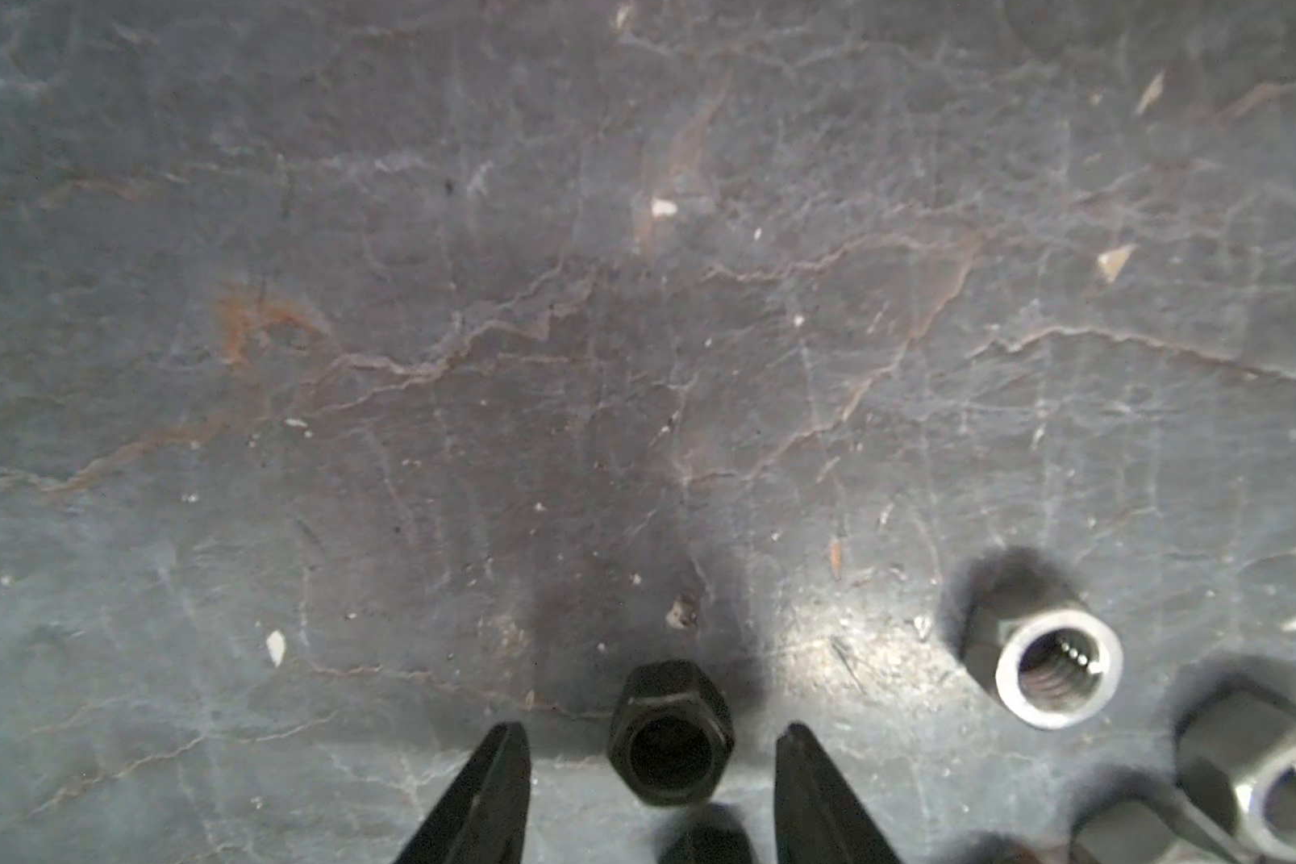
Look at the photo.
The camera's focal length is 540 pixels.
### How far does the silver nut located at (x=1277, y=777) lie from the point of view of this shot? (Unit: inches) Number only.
3.7

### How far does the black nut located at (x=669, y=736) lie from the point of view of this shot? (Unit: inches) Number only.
4.0

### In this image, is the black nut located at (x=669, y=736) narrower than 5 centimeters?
Yes

